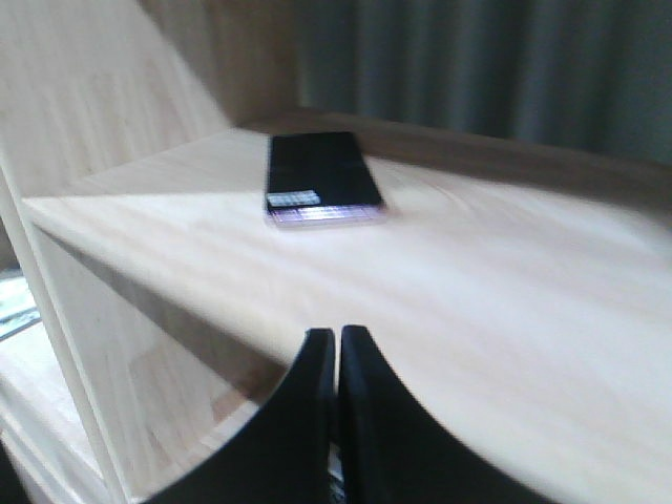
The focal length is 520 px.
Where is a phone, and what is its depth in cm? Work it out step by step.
Pixel: (334, 168)
Edges: (268, 181), (371, 174)
Span in the image = sqrt((371 - 268)^2 + (181 - 174)^2) = 103 px
True span ≈ 7.2 cm
Distance from the camera = focal length * true span / span in the image = 520 * 7.2 / 103 = 36.3 cm
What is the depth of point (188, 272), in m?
0.285
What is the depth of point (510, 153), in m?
0.419
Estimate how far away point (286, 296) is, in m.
0.256
